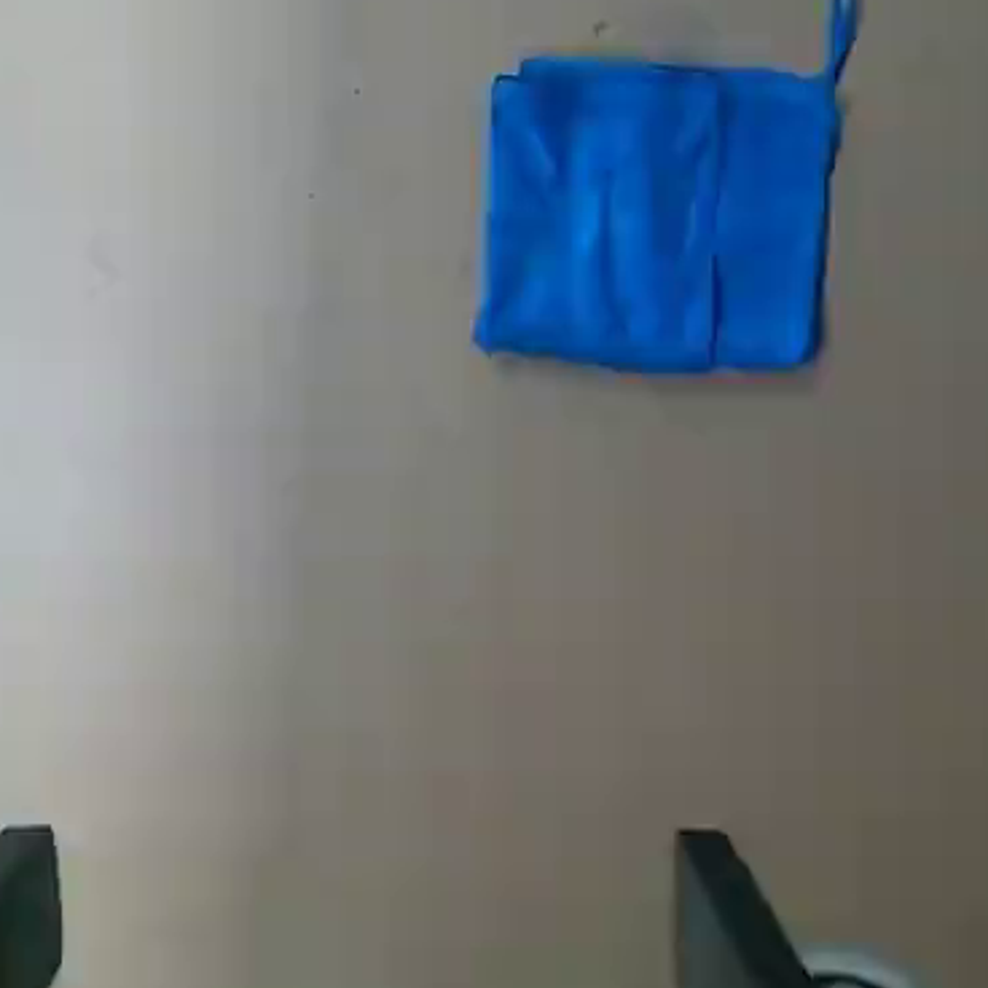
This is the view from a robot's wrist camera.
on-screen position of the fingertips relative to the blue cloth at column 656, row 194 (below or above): below
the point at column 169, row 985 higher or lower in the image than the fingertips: lower
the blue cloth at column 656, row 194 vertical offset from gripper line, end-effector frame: 15.0 cm up
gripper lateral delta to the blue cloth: 11.9 cm to the right
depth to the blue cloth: 51.2 cm
